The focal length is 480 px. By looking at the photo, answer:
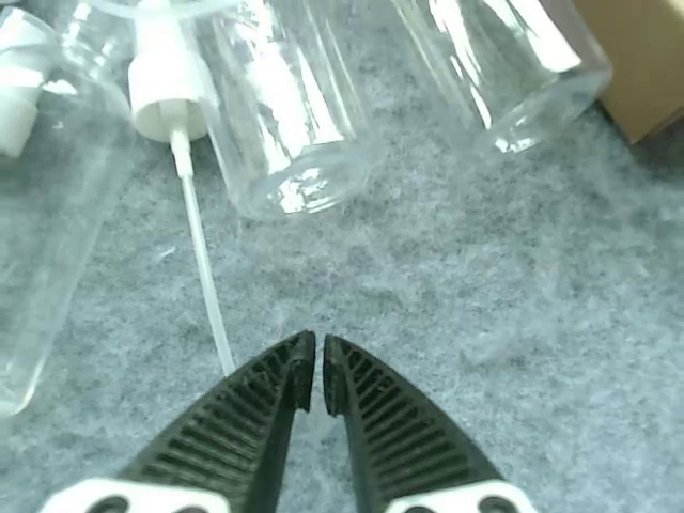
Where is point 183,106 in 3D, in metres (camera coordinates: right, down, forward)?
(-0.049, -0.043, 0.139)

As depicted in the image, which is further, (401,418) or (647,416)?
(647,416)

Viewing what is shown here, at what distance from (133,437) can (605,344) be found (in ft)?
0.45

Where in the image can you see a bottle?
(290, 107)

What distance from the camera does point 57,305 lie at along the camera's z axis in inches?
5.75

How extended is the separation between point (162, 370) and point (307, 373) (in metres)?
0.05

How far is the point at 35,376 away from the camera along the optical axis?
14.2 cm

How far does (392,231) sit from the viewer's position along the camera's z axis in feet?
0.47

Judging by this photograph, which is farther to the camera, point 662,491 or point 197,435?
point 662,491

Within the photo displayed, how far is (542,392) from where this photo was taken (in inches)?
5.31

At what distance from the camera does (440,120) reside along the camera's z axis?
0.490 ft

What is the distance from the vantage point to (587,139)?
146 millimetres

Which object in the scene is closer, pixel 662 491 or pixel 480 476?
pixel 480 476

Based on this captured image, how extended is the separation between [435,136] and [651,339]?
0.09 metres

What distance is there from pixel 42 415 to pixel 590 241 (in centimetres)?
16.7

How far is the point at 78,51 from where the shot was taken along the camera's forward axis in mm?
160

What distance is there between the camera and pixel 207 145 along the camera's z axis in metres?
0.15

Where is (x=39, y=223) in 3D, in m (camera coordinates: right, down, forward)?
(-0.098, -0.010, 0.151)
